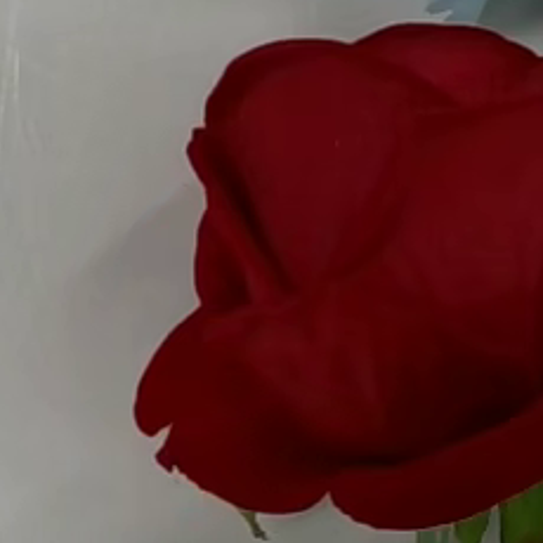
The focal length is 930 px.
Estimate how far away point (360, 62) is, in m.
0.127
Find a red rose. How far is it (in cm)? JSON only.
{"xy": [409, 272], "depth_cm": 11.9}
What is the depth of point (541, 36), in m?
0.188
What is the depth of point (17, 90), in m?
0.167
